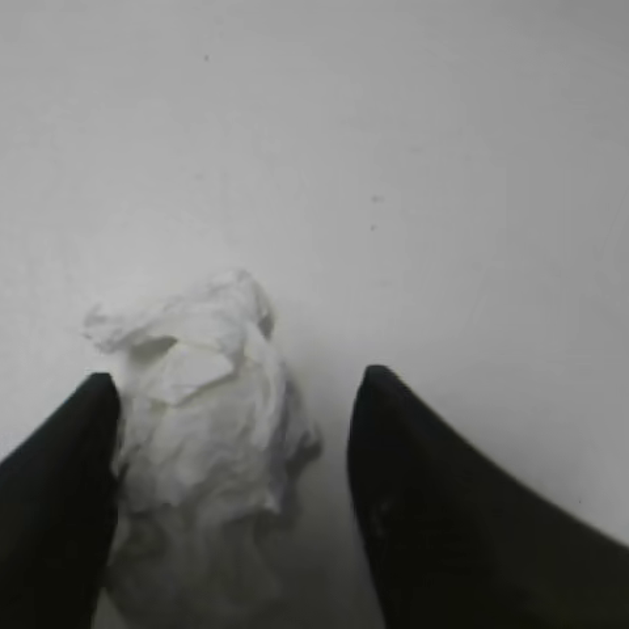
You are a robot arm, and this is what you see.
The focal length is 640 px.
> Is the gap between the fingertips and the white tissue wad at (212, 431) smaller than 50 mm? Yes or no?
Yes.
